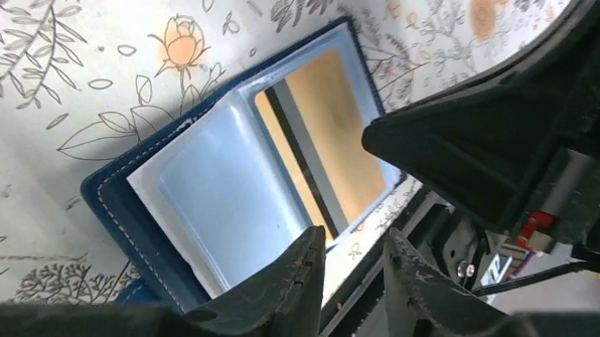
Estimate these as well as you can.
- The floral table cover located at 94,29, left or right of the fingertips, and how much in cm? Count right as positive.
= -8.8
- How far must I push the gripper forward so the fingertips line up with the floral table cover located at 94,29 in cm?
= 5.3
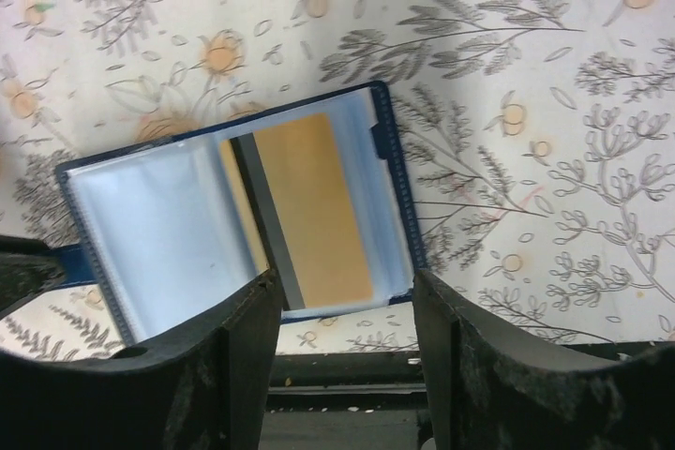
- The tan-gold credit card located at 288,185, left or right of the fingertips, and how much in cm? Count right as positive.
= -2.7
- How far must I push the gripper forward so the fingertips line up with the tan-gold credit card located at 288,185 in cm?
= 5.2
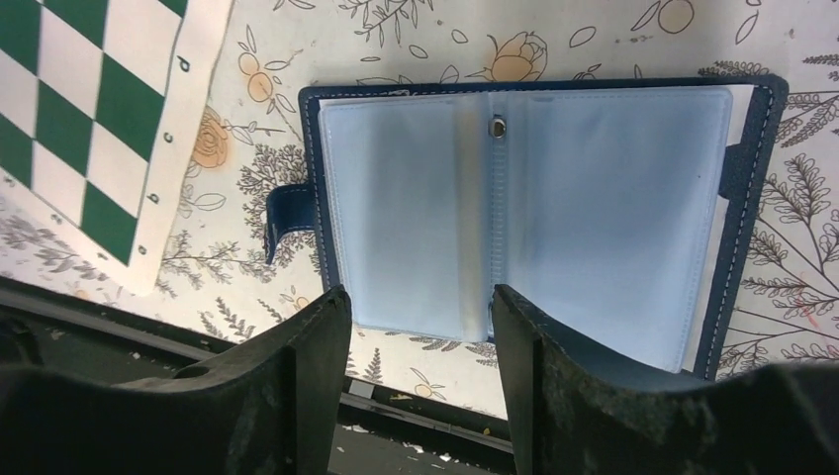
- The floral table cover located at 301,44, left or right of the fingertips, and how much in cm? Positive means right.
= -4.6
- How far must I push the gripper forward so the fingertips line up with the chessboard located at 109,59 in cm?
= 10.8
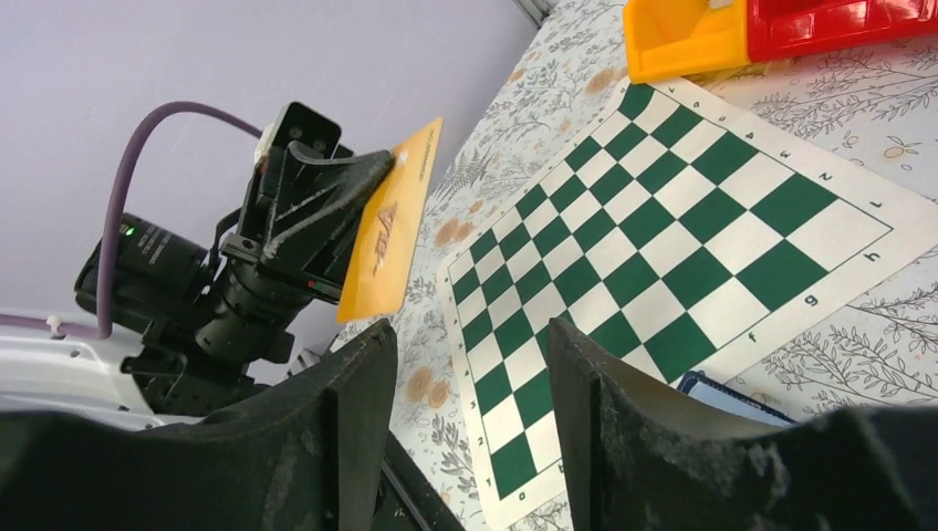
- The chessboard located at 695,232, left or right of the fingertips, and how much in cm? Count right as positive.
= 16.2
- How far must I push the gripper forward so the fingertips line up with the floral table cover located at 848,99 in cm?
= 21.1
